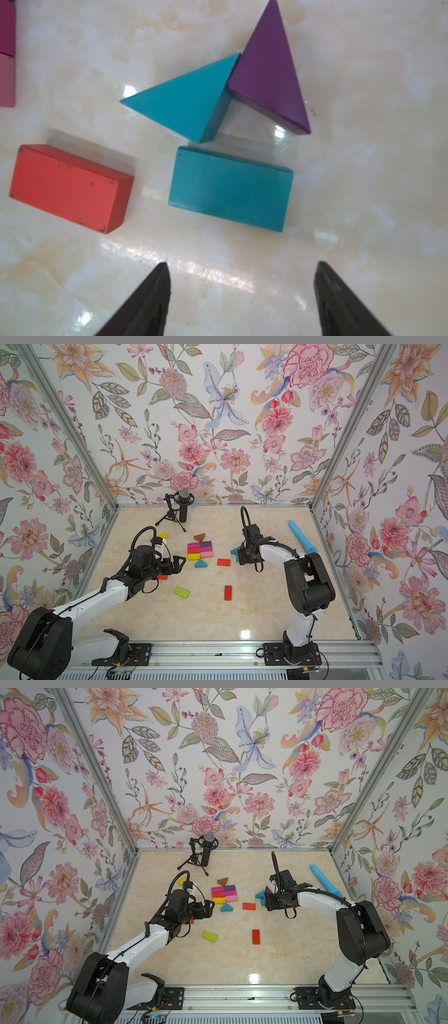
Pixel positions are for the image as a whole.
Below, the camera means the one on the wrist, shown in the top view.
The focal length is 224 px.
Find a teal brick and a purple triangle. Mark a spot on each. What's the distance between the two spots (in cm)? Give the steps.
Teal brick: at (230, 187), depth ~ 11.4 cm
Purple triangle: at (270, 72), depth ~ 9.6 cm
Gap in the image plane ~ 5.2 cm
Depth gap = 11.4 - 9.6 = 1.8 cm
Distance = sqrt(gap in the image plane**2 + depth gap**2) = sqrt(5.2**2 + 1.8**2) = 5.5 cm
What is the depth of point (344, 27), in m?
0.12
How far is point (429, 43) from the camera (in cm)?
11.8
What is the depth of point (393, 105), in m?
0.12
